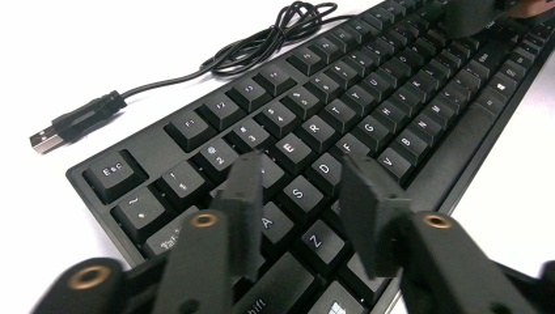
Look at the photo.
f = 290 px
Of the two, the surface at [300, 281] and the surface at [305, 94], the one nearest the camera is the surface at [300, 281].
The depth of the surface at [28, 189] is 128 millimeters.
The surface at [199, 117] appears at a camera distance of 136 millimeters.
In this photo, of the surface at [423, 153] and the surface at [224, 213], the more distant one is the surface at [423, 153].
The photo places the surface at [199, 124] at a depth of 134 millimeters.
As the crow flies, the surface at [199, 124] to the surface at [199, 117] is 5 millimeters.
